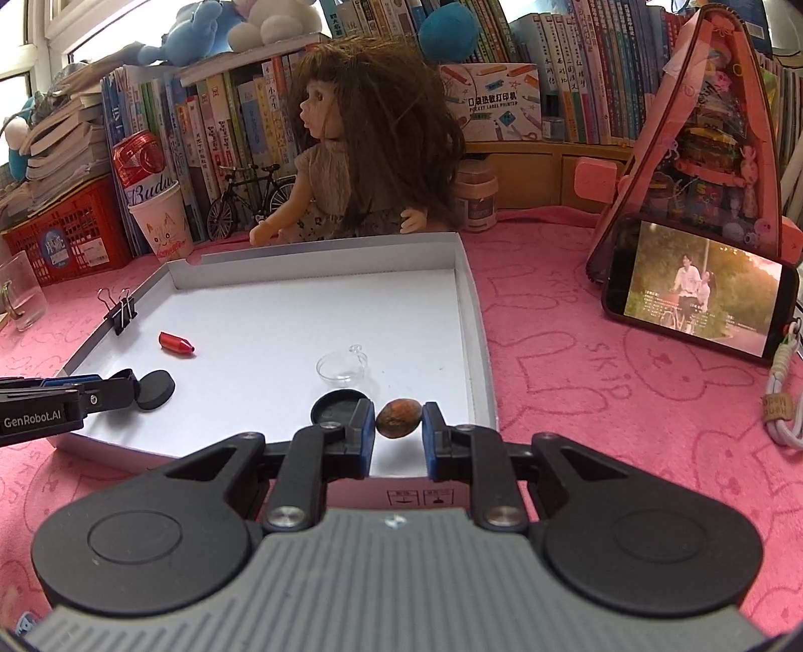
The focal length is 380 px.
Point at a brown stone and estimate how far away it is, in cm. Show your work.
Pixel: (398, 418)
Edge pixels: (398, 398), (398, 438)
Span in pixels = 438 - 398 = 40 px
Real span ≈ 1.6 cm
Depth = focal length · real span / span in pixels = 380 · 1.6 / 40 = 15.2 cm
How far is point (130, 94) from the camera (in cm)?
35.4
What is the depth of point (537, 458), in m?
0.082
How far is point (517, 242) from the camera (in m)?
0.370
